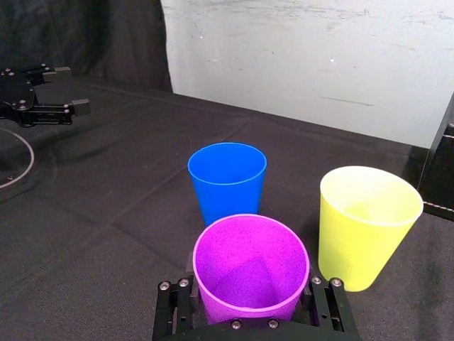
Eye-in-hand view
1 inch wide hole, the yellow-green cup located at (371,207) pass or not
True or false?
false
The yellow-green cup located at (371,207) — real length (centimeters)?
around 9.1 centimeters
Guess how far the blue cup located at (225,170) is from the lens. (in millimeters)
around 265 millimeters
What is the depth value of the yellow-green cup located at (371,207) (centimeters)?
around 21.8 centimeters
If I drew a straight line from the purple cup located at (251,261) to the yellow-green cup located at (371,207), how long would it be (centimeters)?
around 10.7 centimeters
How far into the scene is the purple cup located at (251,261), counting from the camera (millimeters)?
around 183 millimeters
